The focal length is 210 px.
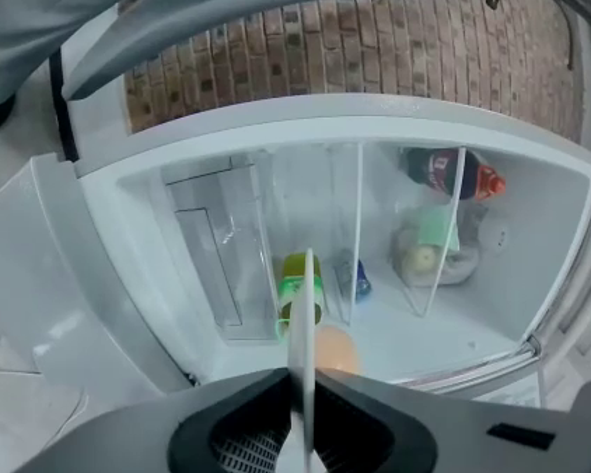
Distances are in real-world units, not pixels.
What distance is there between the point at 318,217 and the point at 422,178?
314 mm

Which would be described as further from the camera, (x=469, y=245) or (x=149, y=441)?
(x=469, y=245)

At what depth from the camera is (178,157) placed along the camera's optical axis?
0.191 metres

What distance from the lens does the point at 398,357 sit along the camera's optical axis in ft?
1.258

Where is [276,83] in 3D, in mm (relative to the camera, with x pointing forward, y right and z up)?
(595, -58, 477)

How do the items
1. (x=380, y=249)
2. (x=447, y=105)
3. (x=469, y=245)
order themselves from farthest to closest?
1. (x=380, y=249)
2. (x=469, y=245)
3. (x=447, y=105)

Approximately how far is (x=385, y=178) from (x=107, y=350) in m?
0.729

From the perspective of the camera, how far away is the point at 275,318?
0.430 metres

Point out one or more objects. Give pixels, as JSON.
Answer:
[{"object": "egg", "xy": [338, 350]}, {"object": "plate", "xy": [303, 326]}]

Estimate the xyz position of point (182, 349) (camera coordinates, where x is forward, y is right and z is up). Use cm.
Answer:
(31.2, -19.9, -19.2)

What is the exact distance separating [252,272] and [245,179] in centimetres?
16.9

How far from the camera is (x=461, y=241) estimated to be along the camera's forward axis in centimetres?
51.9

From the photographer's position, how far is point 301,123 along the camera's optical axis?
0.179m

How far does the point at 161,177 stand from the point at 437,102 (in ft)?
1.212

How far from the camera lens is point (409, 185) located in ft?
1.983

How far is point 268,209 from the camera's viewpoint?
628 mm

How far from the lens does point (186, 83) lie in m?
0.587

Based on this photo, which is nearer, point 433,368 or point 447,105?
point 447,105
